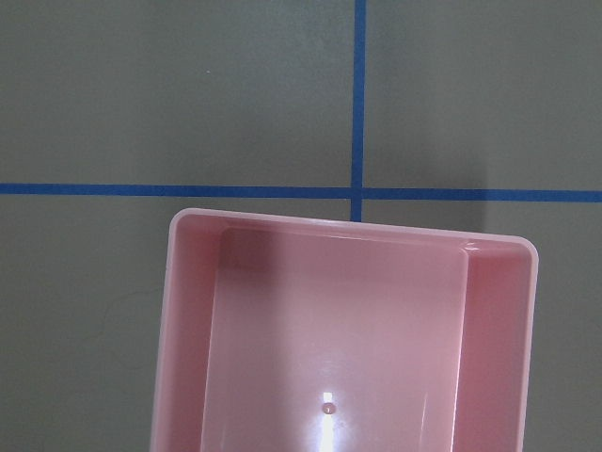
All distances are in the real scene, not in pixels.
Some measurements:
The distance of pixel (229, 251) from pixel (540, 381) is about 30cm.
Pixel (289, 345) sits 39cm from the camera.
The range from the camera to pixel (540, 381) is 38cm.
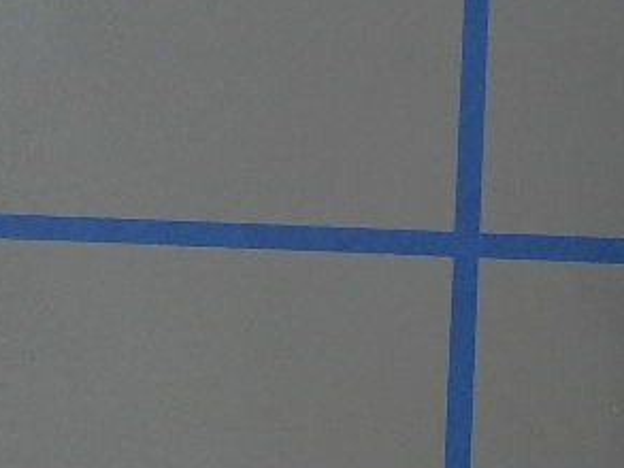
The distance of pixel (350, 137) from pixel (612, 84) is about 10cm.
Pixel (380, 96) sits 40cm from the camera.
The range from the camera to pixel (318, 383) is 38cm.
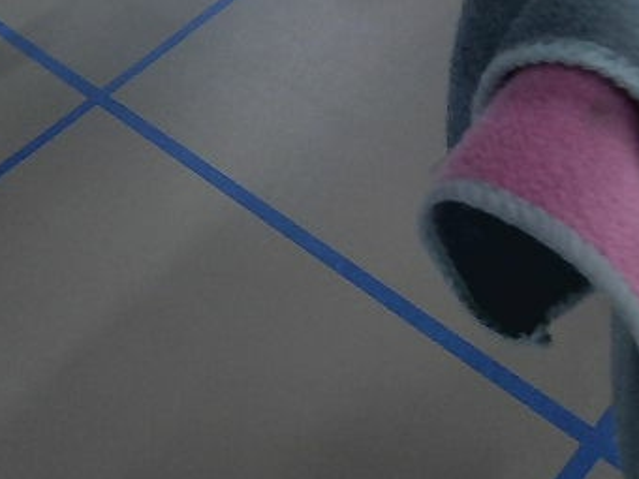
The distance of pixel (173, 51) from pixel (143, 21) is about 5cm.
Pixel (617, 111) sits 18cm from the camera.
The range from the camera to pixel (143, 21) is 65cm.
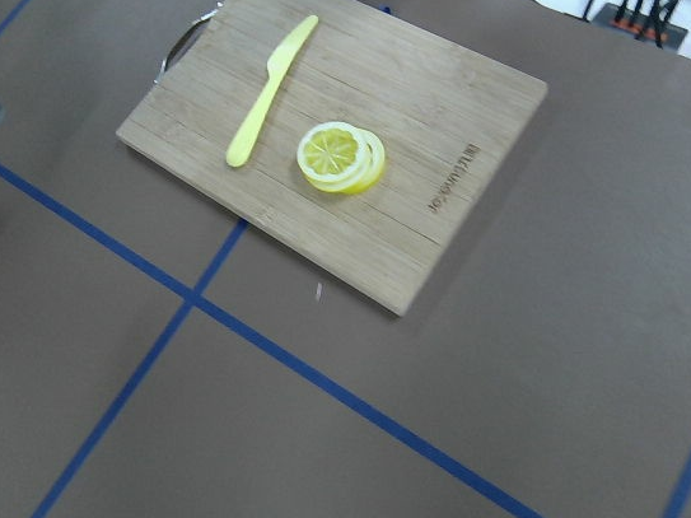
The distance of pixel (186, 513) from pixel (99, 54) is about 47cm.
Pixel (60, 117) sits 62cm from the camera.
The range from the camera to pixel (274, 220) is 51cm.
